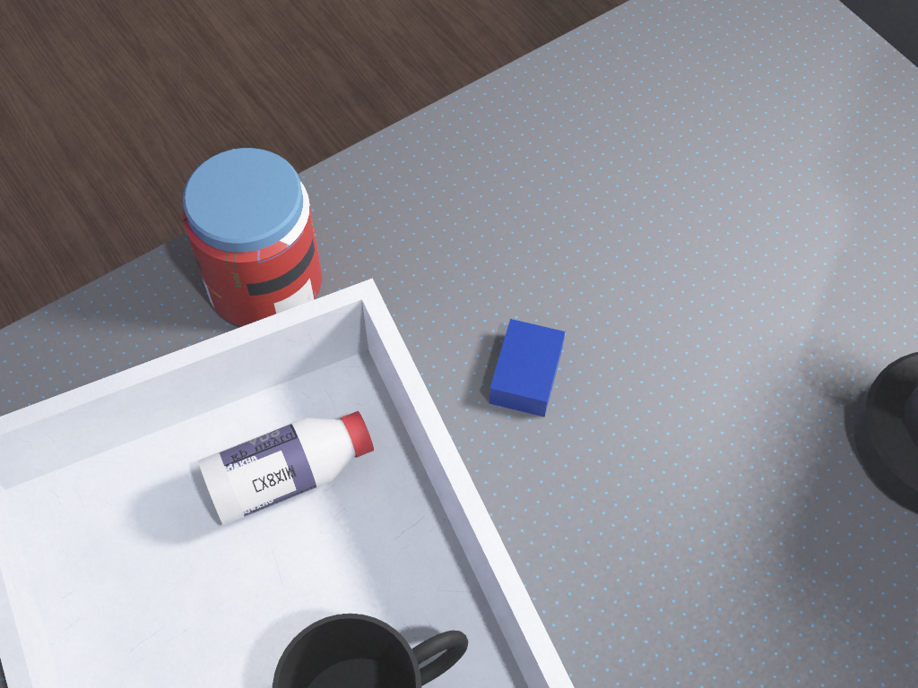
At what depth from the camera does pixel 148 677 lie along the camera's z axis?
75.6 centimetres

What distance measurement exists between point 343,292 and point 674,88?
1.232 ft

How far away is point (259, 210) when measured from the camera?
799 millimetres

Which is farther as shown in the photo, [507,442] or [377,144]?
[377,144]

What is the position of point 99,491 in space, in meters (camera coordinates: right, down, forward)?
(-0.251, 0.103, 0.819)

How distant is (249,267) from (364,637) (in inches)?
10.41

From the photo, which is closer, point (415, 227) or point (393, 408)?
point (393, 408)

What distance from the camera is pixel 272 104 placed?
7.108 feet

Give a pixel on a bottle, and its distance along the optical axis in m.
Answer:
(282,463), 0.781 m

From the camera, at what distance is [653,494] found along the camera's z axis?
0.823 metres

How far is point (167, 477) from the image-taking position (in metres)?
0.825

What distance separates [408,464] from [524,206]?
0.244 meters

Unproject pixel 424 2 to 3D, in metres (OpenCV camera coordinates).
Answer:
(-0.068, -0.669, 2.296)

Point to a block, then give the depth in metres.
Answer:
(526,367), 0.845 metres

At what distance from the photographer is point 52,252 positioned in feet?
6.571

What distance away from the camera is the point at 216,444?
837 mm

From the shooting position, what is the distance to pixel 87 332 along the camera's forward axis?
88.6 cm

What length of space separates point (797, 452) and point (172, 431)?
448mm

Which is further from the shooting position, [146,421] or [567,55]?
[567,55]
